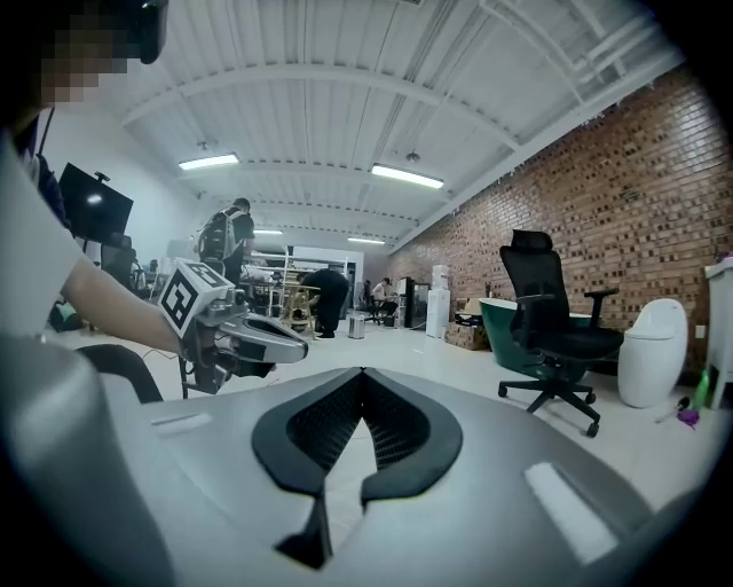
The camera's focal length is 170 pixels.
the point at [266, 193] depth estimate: 3.35 m
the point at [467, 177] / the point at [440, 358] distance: 3.02 m
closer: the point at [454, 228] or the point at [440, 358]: the point at [440, 358]
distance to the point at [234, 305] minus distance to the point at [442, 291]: -2.60 m
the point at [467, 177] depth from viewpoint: 2.51 m
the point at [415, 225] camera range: 4.52 m
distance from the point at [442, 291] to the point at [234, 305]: 2.98 m
